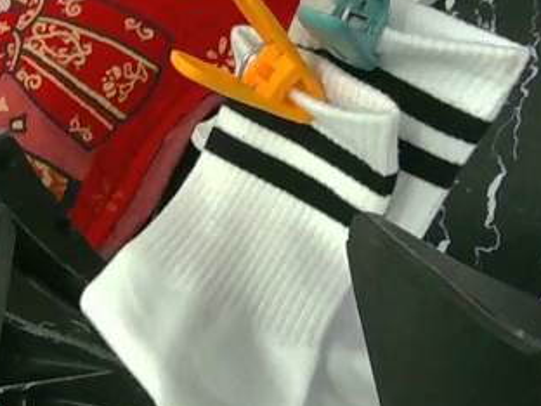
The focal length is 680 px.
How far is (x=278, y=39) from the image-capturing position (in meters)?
0.208

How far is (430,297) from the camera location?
103 millimetres

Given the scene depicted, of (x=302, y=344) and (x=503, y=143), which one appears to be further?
(x=503, y=143)

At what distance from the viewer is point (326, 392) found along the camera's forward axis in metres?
0.242

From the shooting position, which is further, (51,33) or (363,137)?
(51,33)

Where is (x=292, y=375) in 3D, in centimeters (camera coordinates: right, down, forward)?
(0.6, 5.4, 22.2)

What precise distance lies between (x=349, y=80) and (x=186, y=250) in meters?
0.077

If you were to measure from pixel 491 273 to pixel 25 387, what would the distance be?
0.411 m

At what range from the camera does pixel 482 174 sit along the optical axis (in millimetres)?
594

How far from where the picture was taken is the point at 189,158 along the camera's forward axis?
0.700 metres

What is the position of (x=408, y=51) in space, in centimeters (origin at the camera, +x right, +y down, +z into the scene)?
(4.3, -4.8, 21.5)

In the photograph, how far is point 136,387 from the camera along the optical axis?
0.237m

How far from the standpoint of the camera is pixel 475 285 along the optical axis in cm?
10.2

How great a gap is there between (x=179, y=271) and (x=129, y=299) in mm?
19

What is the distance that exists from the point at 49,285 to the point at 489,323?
0.603ft

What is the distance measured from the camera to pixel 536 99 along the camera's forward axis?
602mm

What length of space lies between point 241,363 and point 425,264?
12.5cm

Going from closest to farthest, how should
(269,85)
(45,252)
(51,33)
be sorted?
(269,85)
(45,252)
(51,33)

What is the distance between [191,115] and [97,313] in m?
0.481

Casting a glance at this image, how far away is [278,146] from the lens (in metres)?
0.229

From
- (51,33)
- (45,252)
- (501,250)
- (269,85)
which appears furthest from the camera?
(51,33)

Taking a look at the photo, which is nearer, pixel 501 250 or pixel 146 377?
pixel 146 377

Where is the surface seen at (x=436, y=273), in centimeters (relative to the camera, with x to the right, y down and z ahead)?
(2.4, 1.0, 10.5)
